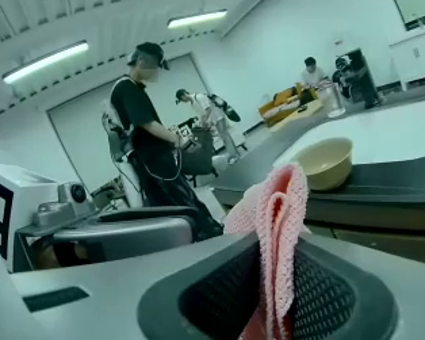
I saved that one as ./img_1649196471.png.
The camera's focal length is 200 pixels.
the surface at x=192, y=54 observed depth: 4.63m
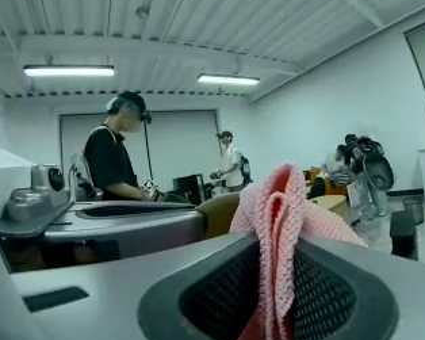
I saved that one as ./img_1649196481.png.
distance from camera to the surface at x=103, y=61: 2.84m
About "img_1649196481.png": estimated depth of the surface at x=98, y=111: 4.03m
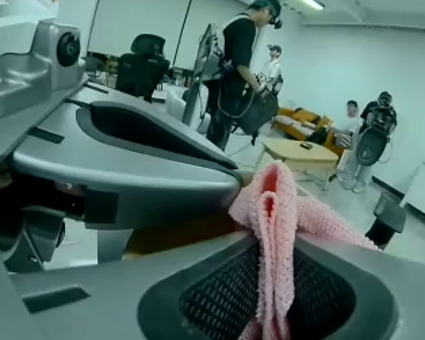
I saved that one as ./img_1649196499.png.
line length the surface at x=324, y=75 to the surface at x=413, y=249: 3.65m
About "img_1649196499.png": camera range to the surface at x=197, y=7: 3.47m
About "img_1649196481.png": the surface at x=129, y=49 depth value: 2.40m
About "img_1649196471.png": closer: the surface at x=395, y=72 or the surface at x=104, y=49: the surface at x=395, y=72
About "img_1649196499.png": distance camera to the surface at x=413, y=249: 1.40m
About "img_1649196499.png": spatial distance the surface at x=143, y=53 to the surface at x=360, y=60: 3.67m
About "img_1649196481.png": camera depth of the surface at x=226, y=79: 3.12m
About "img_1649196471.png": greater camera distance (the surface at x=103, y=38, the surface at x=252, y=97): the surface at x=252, y=97
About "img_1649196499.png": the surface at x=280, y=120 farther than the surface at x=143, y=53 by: 2.47m
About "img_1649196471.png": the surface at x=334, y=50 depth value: 2.61m
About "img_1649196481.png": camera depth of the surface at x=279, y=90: 4.36m
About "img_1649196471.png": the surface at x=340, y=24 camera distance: 2.48m
